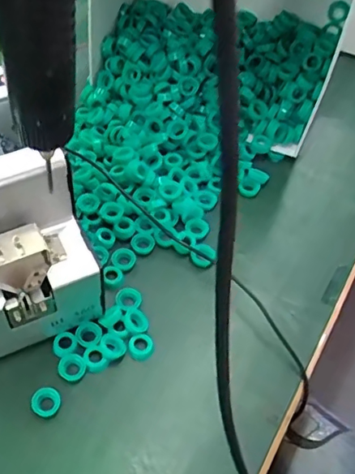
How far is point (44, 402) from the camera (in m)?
0.398
